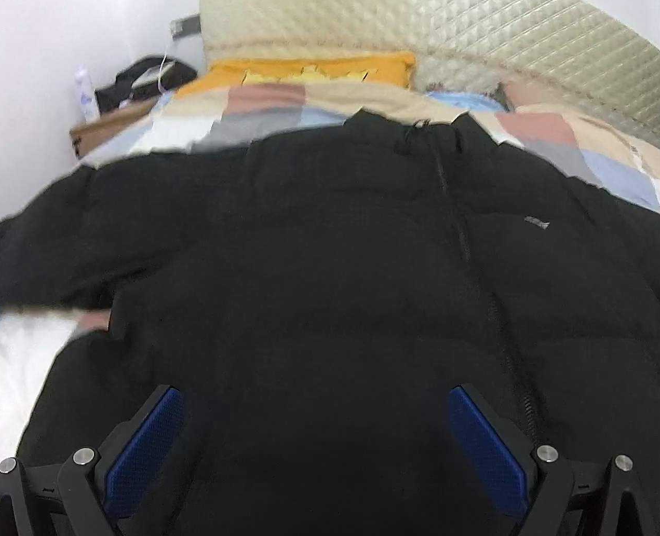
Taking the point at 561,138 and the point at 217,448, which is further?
the point at 561,138

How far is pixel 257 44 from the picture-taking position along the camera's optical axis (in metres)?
0.836

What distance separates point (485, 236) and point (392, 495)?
0.234m

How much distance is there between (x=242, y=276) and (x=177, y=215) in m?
0.112

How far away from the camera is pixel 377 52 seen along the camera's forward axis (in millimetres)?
793

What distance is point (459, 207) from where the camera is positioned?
304 mm

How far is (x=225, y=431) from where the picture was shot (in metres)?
0.136

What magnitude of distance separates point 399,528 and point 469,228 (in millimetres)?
254

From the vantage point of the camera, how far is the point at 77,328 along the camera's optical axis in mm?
215

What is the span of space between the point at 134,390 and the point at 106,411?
0.072ft

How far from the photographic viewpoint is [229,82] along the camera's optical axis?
0.679m

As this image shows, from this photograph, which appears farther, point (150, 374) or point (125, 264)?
point (125, 264)

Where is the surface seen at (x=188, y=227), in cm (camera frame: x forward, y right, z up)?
(26.6, -12.6, 3.8)

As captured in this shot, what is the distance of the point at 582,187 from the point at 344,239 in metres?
0.376

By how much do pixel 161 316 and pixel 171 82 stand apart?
3.676ft

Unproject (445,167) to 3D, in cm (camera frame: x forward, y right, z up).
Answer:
(35.3, 13.8, 12.2)

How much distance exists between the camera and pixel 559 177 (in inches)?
13.56

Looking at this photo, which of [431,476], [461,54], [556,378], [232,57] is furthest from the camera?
[232,57]

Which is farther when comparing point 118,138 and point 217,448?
point 118,138

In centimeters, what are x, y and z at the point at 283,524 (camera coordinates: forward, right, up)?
(9.7, -1.8, -10.3)

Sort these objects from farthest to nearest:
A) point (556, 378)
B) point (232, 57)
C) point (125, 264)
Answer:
1. point (232, 57)
2. point (125, 264)
3. point (556, 378)

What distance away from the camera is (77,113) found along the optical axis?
32.38 inches

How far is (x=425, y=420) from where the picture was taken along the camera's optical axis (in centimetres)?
13.4
